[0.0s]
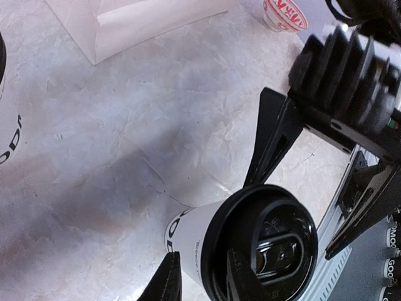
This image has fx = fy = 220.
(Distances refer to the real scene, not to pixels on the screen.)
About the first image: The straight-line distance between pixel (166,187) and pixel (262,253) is 13.0 cm.
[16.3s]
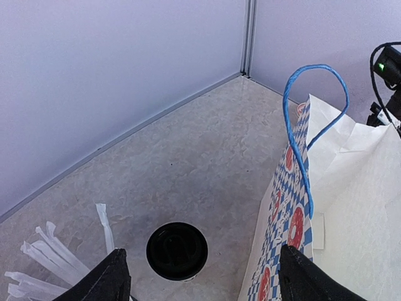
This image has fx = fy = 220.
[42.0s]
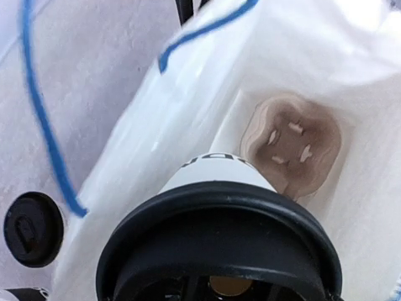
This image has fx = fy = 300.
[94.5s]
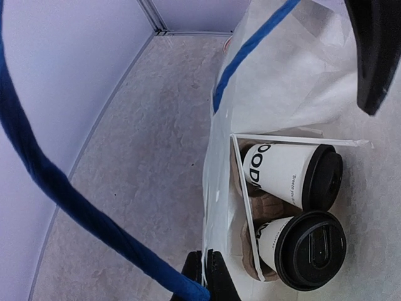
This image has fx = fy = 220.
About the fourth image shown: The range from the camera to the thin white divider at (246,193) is 29.8 cm.
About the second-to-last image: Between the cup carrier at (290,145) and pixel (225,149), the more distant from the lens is pixel (225,149).
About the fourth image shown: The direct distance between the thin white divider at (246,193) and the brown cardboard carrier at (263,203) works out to 3.2 cm.
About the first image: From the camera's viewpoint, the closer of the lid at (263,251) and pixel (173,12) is the lid at (263,251).
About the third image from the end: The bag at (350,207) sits 31.2 cm from the camera.
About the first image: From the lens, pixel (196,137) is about 24.9 cm away.
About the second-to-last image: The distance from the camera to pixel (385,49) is 16.5 cm.
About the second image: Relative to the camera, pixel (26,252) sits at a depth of 18.9 cm.
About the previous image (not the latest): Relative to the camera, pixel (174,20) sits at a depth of 47.5 cm.
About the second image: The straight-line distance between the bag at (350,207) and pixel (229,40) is 67.1 cm.
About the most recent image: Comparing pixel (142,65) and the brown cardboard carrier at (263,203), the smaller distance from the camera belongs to the brown cardboard carrier at (263,203).
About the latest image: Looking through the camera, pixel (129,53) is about 61.8 cm away.
